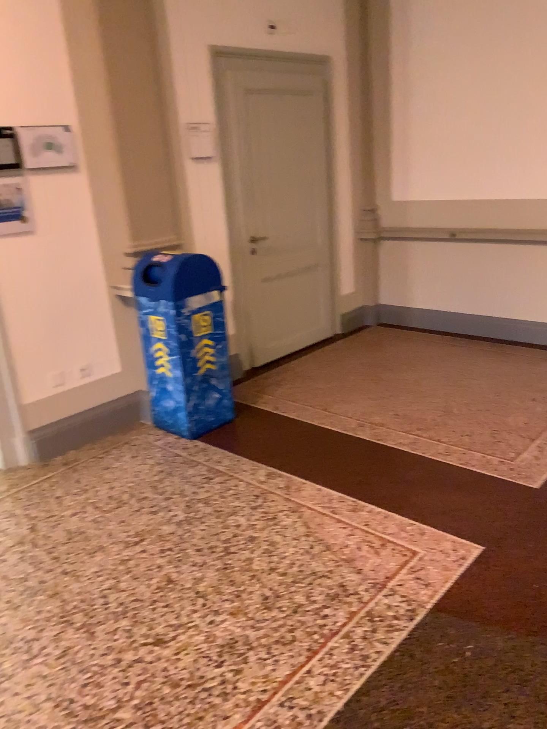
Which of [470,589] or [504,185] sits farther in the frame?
[504,185]

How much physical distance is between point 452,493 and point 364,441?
67 cm

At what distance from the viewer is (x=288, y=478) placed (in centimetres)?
305

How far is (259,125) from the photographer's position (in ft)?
14.5

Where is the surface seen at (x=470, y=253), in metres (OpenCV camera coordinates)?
(1.61, -0.84, 4.94)

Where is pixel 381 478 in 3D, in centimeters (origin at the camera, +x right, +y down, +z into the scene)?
(54, 60, 299)

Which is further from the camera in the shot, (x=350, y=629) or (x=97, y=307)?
(x=97, y=307)

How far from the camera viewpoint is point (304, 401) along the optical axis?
3.97 m

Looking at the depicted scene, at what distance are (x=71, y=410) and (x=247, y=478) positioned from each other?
49.2 inches

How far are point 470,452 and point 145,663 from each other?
1.94m

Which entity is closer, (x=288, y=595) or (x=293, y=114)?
(x=288, y=595)

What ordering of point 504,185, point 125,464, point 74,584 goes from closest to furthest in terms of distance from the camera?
point 74,584, point 125,464, point 504,185

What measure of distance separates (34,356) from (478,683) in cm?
271

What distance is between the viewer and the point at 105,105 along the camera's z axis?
11.4 ft

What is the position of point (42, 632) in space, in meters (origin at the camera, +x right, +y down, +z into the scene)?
(-0.81, 0.97, 2.14)

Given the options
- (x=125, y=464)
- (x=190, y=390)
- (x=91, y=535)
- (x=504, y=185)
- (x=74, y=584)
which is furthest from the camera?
(x=504, y=185)

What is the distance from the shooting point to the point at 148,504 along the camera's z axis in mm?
2914

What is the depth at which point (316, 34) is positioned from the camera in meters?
4.86

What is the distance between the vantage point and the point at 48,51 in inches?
126

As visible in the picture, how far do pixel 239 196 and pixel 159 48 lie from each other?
1.10m

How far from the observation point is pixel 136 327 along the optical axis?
11.6 ft

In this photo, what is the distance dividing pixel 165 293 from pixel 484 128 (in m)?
2.85

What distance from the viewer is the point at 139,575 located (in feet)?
7.89
